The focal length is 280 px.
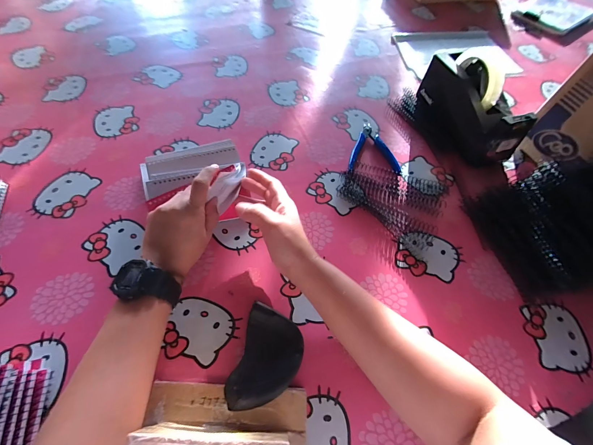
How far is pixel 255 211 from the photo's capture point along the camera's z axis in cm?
31.3

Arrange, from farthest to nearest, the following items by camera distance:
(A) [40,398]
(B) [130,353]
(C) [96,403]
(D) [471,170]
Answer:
1. (D) [471,170]
2. (A) [40,398]
3. (B) [130,353]
4. (C) [96,403]

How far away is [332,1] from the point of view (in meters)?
0.805

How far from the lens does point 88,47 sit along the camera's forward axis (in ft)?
2.019

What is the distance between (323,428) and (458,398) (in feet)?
0.448

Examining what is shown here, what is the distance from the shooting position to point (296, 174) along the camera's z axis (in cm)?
46.6

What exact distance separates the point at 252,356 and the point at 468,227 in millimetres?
355

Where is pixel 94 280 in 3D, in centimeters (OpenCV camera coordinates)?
(-25.6, 7.3, 36.0)

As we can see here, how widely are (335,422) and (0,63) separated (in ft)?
2.886

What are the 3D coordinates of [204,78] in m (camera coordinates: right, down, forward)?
(-0.188, -0.295, 0.581)

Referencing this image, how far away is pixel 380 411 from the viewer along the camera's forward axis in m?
0.304

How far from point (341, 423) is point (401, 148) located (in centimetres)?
42.7

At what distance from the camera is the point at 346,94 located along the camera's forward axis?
57.8 cm

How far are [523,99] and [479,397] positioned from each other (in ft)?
2.025

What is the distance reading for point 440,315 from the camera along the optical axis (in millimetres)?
359

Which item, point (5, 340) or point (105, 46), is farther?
point (105, 46)

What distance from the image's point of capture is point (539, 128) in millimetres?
479

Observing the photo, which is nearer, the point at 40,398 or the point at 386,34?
the point at 40,398

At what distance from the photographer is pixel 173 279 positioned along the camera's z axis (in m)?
0.308

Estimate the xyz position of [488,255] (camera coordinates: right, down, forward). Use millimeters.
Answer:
(274, 47, 405)

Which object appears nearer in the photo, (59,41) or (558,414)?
(558,414)

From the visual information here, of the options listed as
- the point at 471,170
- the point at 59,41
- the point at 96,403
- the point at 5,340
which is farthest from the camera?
the point at 59,41

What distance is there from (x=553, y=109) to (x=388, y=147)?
0.838ft
